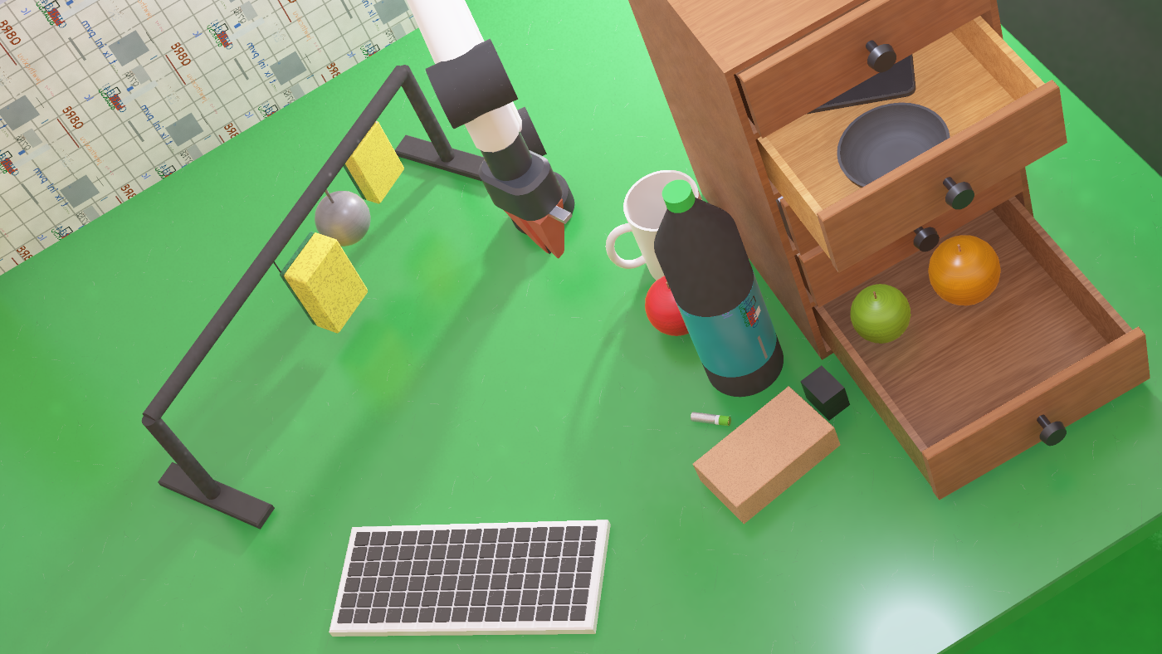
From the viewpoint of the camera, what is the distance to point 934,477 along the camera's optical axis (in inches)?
77.72

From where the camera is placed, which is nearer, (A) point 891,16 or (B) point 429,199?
(A) point 891,16

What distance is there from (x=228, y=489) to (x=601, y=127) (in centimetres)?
64.3

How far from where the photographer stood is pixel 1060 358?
206.1cm

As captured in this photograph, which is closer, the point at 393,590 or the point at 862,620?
the point at 862,620

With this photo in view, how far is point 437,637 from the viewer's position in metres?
2.10

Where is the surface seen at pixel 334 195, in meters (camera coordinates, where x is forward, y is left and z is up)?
(2.329, 0.294, 0.156)

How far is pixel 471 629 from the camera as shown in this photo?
2076mm

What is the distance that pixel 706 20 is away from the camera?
1839mm

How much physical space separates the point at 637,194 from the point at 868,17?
50.5 cm

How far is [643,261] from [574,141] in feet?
0.83

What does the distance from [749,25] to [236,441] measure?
872 mm

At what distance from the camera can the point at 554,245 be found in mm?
1980

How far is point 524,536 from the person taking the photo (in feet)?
6.95

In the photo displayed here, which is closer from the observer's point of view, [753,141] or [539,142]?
[753,141]

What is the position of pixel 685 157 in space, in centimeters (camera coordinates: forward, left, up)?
(238.9, -12.8, 20.7)

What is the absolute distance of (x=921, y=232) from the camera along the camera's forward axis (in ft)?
6.64
